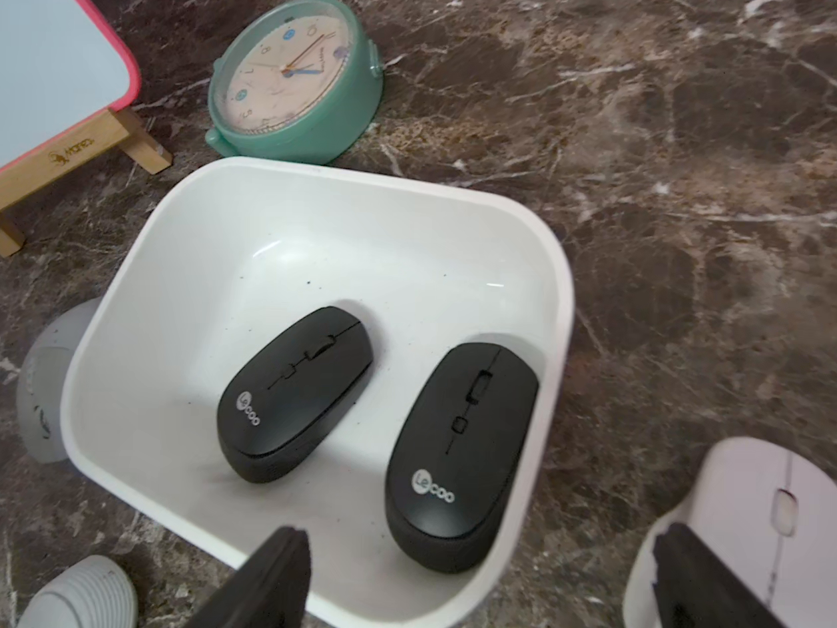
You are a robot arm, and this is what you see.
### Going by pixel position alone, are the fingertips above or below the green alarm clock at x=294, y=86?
below

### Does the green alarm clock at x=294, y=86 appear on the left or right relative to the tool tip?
left

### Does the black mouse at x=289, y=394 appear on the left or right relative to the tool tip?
left

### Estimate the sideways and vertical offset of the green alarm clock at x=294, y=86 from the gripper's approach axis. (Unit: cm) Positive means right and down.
(-12.9, -7.1)

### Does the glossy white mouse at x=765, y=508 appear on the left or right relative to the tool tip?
right

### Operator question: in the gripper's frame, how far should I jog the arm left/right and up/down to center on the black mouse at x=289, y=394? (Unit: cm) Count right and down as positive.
(-9.7, 5.8)

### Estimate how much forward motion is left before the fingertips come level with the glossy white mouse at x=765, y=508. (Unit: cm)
5.5

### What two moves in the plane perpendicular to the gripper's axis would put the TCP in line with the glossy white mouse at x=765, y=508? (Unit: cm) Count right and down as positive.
(10.8, 5.2)

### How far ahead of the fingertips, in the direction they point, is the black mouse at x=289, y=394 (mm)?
124

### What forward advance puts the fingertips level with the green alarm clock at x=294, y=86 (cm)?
28.0

